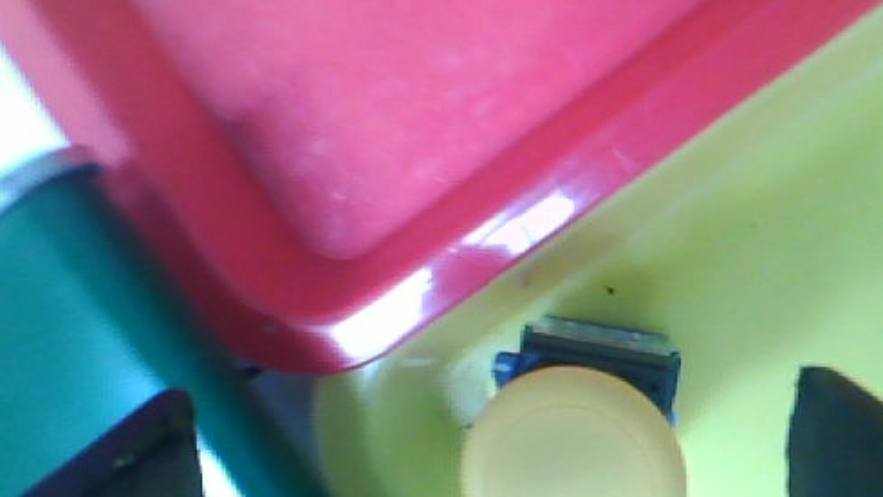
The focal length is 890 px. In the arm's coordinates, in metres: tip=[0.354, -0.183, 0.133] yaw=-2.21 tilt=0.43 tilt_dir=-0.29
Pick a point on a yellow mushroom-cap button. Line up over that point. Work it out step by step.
Yellow mushroom-cap button: at (573, 461)
Where the gripper would land: (541, 401)
Error right in the picture ≈ 0.005 m
Error up in the picture ≈ -0.010 m
Picture right, in the arm's axes = (cos(yaw), sin(yaw)) = (cos(-2.21), sin(-2.21)) = (-0.597, -0.803)
Picture up, in the arm's axes = (-sin(yaw), cos(yaw)) = (0.803, -0.597)
Move = error right × picture right + error up × picture up = 0.005 × (-0.597, -0.803) + (-0.010) × (0.803, -0.597) = (-0.011, 0.002) m
New position = tip + move = (0.354, -0.183) + (-0.011, 0.002) = (0.343, -0.181) m
Distance to move = √((-0.011)² + 0.002²) = 0.011 m
Lined up already (within 0.02 m)? 0.011 < 0.02, so yes
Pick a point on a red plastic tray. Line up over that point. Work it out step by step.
Red plastic tray: at (360, 38)
Where the gripper would land: (541, 401)
Error right in the picture ≈ -0.052 m
Error up in the picture ≈ 0.082 m
Picture right, in the arm's axes = (cos(yaw), sin(yaw)) = (cos(-2.21), sin(-2.21)) = (-0.597, -0.803)
Picture up, in the arm's axes = (-sin(yaw), cos(yaw)) = (0.803, -0.597)
Move = error right × picture right + error up × picture up = -0.052 × (-0.597, -0.803) + 0.082 × (0.803, -0.597) = (0.097, -0.007) m
New position = tip + move = (0.354, -0.183) + (0.097, -0.007) = (0.451, -0.190) m
Distance to move = √(0.097² + (-0.007)²) = 0.097 m
Lined up already (within 0.02 m)? 0.097 ≥ 0.02, so no
